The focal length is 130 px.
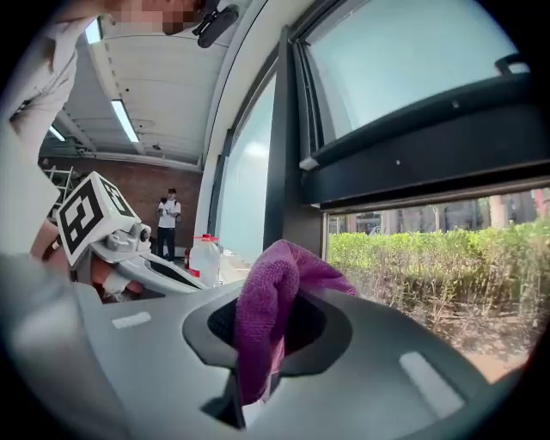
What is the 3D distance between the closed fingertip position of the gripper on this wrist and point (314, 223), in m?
0.213

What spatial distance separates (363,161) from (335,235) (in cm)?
18.7

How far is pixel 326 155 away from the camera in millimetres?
223

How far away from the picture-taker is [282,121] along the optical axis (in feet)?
0.942

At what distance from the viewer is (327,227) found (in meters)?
0.309

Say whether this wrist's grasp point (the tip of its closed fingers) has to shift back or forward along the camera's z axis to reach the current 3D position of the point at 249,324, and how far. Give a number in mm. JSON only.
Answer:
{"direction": "back", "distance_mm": 49}

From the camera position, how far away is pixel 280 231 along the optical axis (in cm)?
24.8

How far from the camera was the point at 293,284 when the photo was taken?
71 mm

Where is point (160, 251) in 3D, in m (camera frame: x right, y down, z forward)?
(-2.725, 0.860, 2.475)

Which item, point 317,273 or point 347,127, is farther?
point 347,127

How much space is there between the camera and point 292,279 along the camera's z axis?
7.1cm

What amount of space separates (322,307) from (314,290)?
0.69 inches

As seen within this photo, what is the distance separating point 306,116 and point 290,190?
0.601 feet

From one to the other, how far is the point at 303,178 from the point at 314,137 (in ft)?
0.301

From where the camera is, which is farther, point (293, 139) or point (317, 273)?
point (293, 139)

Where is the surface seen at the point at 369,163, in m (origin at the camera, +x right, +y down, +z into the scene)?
(0.147, -0.079, 0.163)

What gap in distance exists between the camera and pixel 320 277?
0.095m

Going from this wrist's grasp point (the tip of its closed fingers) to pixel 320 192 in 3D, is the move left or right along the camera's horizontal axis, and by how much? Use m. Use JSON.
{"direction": "right", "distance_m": 0.098}

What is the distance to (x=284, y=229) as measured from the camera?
246 mm

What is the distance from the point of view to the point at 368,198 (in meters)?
0.210

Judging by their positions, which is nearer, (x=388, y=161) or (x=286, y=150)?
(x=388, y=161)

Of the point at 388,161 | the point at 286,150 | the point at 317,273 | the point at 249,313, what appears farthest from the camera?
the point at 286,150

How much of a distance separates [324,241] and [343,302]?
26.3 cm

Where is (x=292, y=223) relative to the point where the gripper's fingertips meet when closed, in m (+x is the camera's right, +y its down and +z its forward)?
(0.045, -0.037, 0.150)

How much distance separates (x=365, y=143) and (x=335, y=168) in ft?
0.220

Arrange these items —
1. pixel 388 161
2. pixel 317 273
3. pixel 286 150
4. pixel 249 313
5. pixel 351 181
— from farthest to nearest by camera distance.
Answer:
pixel 286 150, pixel 351 181, pixel 388 161, pixel 317 273, pixel 249 313

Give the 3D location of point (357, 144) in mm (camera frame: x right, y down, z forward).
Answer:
(138, -117, 176)
